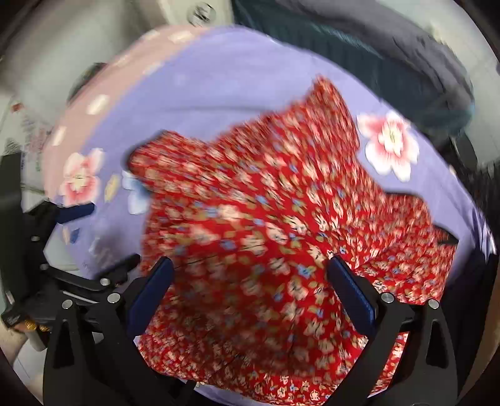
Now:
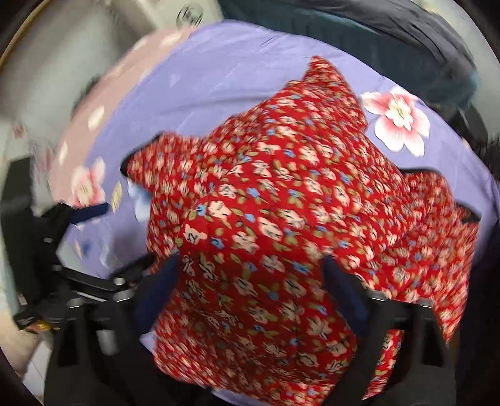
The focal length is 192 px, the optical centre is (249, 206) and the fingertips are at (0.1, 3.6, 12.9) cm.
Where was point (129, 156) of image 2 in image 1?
[131, 150]
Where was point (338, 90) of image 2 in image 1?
[337, 113]
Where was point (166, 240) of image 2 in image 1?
[164, 238]
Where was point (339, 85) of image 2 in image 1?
[338, 108]
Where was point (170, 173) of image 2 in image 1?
[173, 172]
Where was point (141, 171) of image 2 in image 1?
[142, 167]
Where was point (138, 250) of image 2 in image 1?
[130, 244]
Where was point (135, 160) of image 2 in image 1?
[137, 155]
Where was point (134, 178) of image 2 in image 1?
[134, 172]
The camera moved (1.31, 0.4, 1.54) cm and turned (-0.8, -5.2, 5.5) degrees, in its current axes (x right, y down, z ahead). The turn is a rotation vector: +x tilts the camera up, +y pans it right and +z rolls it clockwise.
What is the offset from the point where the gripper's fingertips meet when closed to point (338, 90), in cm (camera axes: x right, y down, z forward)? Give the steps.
In image 1: (337, 113)
Lens distortion: too large to triangulate
Depth ~ 18.7 cm
Right of the camera ~ 11.2 cm
Down from the camera ~ -14.5 cm
From the fingertips = (right, down, depth) - fingertips = (11.2, -14.5, 18.7) - (0.1, 3.6, 12.9) = (11.1, -18.1, 5.8) cm
Between the fingers? no
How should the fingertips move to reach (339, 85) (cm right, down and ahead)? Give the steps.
In image 1: (338, 108)
Lens distortion: too large to triangulate
Depth ~ 18.9 cm
Right of the camera ~ 11.6 cm
Down from the camera ~ -15.6 cm
From the fingertips = (right, down, depth) - fingertips = (11.6, -15.6, 18.9) - (0.1, 3.6, 12.9) = (11.5, -19.2, 6.0) cm
Between the fingers? no
